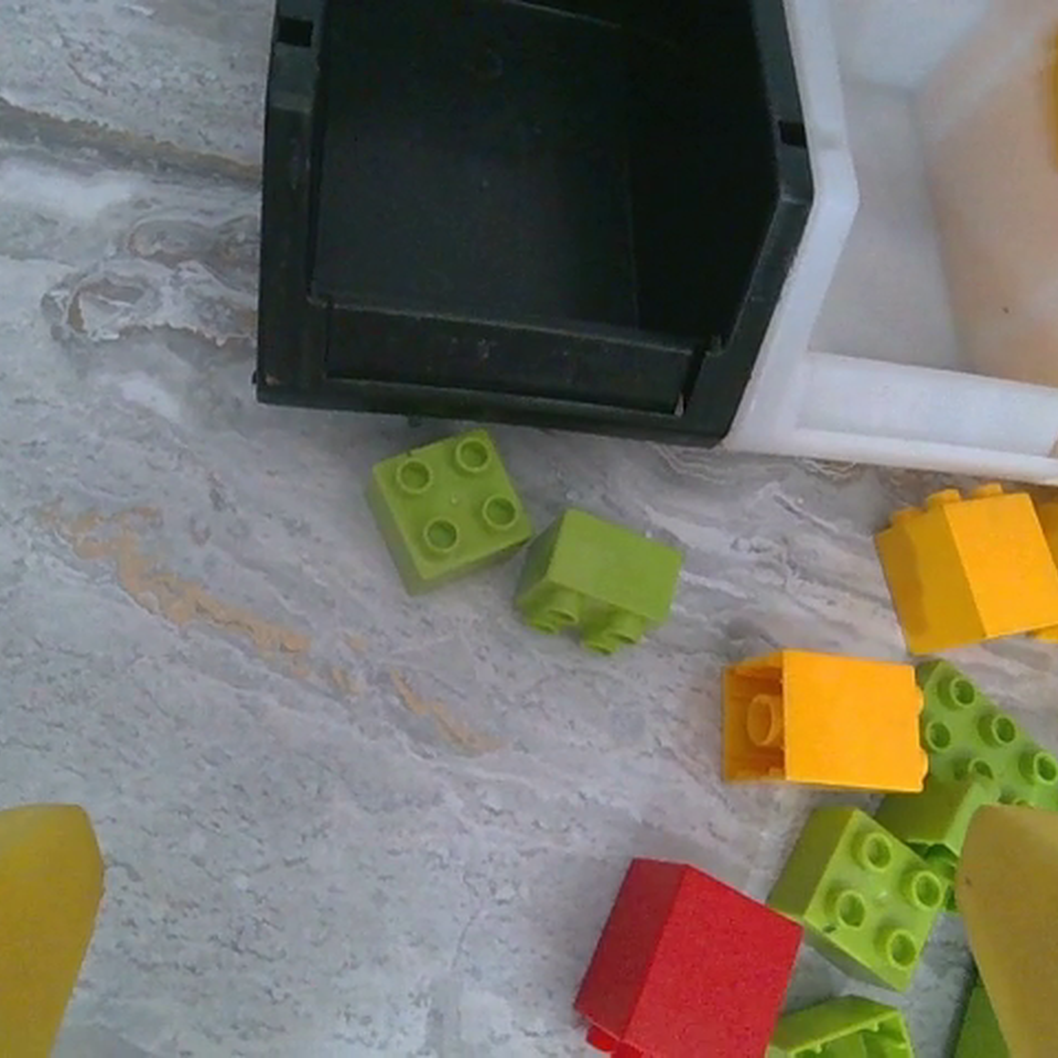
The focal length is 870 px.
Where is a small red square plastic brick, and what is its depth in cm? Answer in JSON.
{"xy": [693, 959], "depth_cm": 18.6}
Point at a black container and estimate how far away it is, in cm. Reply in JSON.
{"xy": [536, 208], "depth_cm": 26.8}
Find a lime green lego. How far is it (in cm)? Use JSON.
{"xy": [444, 501], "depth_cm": 21.4}
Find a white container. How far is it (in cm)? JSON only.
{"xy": [981, 329], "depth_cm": 29.1}
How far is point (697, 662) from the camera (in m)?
0.240
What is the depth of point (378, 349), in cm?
20.2
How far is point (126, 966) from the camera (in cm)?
18.4
